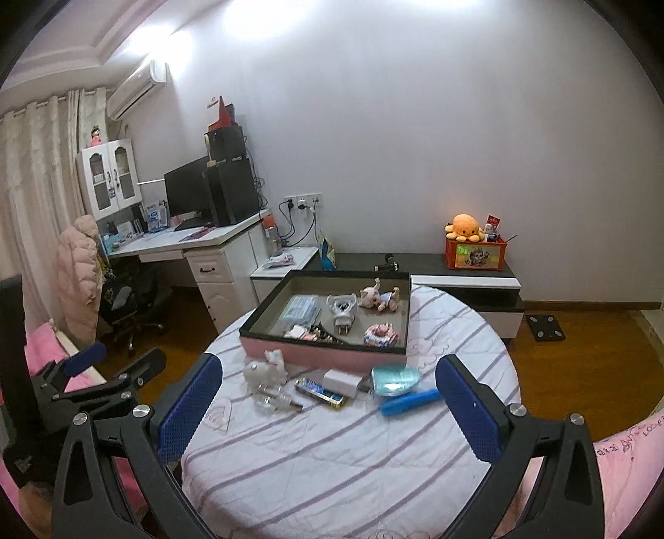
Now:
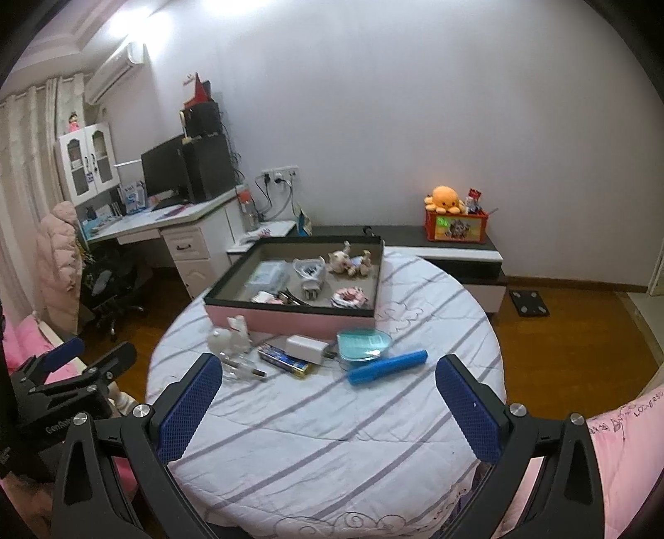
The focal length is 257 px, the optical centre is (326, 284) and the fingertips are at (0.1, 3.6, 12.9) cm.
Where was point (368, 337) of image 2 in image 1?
[400, 373]
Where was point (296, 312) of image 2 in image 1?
[331, 348]
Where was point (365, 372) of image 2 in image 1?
[397, 405]
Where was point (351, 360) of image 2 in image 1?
[384, 395]
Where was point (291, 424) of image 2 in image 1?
[328, 453]
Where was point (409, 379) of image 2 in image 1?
[435, 411]
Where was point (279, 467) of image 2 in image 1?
[316, 492]
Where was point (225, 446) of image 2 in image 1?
[264, 473]
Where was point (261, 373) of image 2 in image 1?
[298, 405]
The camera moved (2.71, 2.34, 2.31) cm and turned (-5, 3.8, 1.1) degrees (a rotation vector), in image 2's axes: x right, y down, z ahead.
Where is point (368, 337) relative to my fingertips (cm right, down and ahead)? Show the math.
Match in image 1: (400, 373)
Lens distortion: too large to triangulate
Depth ≈ 32.3 cm
Right of the camera ≈ 5.4 cm
Down from the camera ≈ 6.8 cm
From the fingertips = (right, down, depth) - fingertips = (5.4, 6.8, 32.3) - (0.1, 3.6, 12.9) = (5.3, 3.2, 19.4) cm
Would the fingertips close on that exact spot? no
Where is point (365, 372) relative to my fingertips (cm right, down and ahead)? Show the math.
Match in image 1: (397, 405)
Lens distortion: too large to triangulate
Depth ≈ 29.0 cm
Right of the camera ≈ 4.7 cm
Down from the camera ≈ 10.5 cm
From the fingertips = (right, down, depth) - fingertips = (4.7, 10.5, 29.0) - (0.1, 3.6, 12.9) = (4.6, 6.9, 16.1) cm
Would the fingertips close on that exact spot? no
